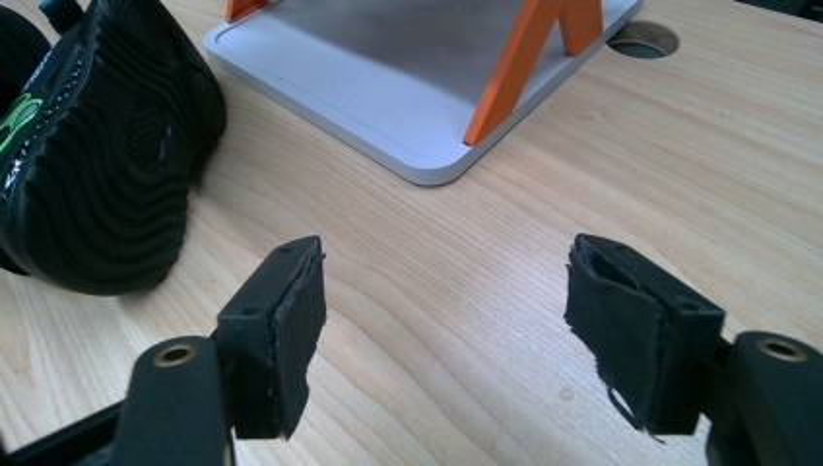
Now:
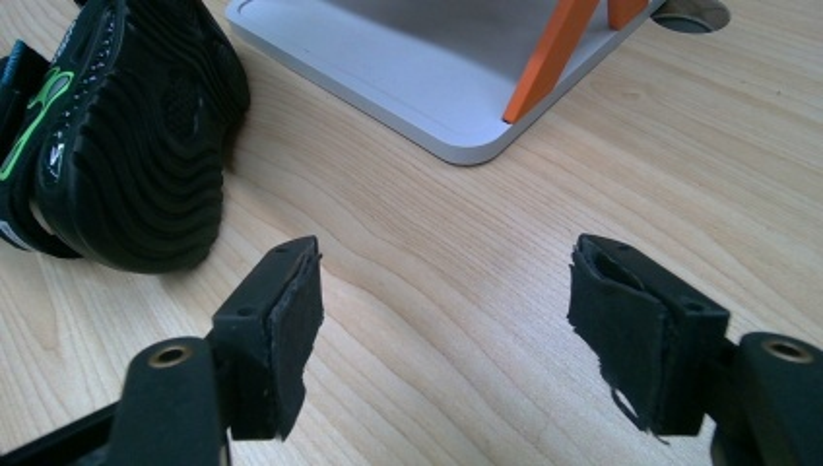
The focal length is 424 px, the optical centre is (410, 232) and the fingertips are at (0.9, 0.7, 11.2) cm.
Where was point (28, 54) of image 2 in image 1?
out of view
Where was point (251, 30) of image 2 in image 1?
[228, 58]
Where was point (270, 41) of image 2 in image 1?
[246, 69]
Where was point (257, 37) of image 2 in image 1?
[234, 66]
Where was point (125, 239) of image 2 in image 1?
[74, 263]
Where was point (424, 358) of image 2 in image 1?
[385, 372]
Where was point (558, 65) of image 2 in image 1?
[515, 89]
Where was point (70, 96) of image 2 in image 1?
[34, 124]
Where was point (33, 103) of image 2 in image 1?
[2, 127]
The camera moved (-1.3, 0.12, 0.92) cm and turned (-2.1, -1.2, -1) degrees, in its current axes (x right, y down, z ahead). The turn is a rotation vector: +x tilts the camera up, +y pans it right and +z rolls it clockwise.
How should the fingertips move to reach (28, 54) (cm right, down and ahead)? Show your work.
Same point in image 1: out of view, so can't triangulate
Depth by eye ≈ 19.0 cm
Right of the camera ≈ -17.3 cm
Down from the camera ≈ -8.1 cm
Offset = (right, down, depth) - fingertips = (-17.3, -8.1, 19.0) - (0.9, 0.7, 11.2) = (-18.2, -8.8, 7.8) cm
If I closed now, would that point be between the fingertips? no
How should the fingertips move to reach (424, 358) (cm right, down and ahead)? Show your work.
Same point in image 1: (385, 372)
Lens distortion: small
Without the rotation = (385, 372) rotated by (2.1, 1.2, 1) degrees = (392, 354)
Disparity in x = 392 - 424 = -32 px
Pixels from centre = 392 - 410 = -18 px
Depth = (focal length * move right - pixels from centre * move ahead) / disparity = (424 * (-1.3) - (-18) * 0.92) / (-32) = (-551.2 - (-16.56)) / (-32) = -534.64 / (-32) = 16.7 cm
Right of the camera = (x - centre x) * depth / focal length = (424 - 410) * 16.7 / 424 = 0.6 cm
Down from the camera = (y - centre y) * depth / focal length = (358 - 232) * 16.7 / 424 = 5.0 cm
Offset = (right, down, depth) - fingertips = (0.6, 5.0, 16.7) - (0.9, 0.7, 11.2) = (-0.3, 4.3, 5.5) cm
If I closed now, would that point be between the fingertips? no
